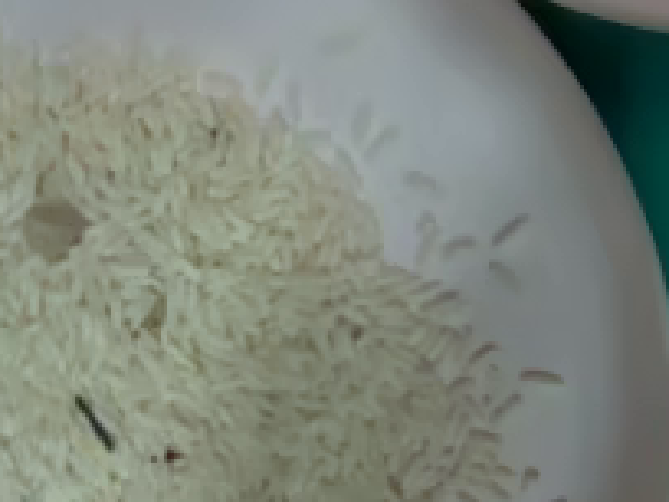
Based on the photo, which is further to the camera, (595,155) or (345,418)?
(345,418)

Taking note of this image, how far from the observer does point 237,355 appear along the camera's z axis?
17.5cm

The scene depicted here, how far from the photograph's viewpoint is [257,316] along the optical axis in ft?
0.569

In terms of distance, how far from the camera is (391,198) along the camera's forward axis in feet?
0.551

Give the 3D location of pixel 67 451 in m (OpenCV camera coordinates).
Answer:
(-0.044, 0.034, 0.188)

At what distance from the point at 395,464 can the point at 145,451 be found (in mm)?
42

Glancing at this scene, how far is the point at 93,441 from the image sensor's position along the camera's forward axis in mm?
186

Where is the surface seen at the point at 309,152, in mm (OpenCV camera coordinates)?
(-3, -15, 169)

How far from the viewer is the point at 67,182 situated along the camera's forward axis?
179mm

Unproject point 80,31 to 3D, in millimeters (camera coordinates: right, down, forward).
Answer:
(-39, -35, 175)

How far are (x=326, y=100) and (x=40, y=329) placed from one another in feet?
0.200

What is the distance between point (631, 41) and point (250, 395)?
0.082 metres

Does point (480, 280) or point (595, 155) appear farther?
point (480, 280)

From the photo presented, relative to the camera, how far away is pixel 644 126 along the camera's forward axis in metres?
0.159

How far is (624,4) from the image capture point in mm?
110

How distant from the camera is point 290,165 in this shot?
0.559 ft

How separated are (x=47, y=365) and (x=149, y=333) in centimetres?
2.0

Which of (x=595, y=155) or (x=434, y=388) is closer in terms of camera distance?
(x=595, y=155)

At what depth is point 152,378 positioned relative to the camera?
180 mm

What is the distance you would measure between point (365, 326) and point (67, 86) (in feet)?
0.200
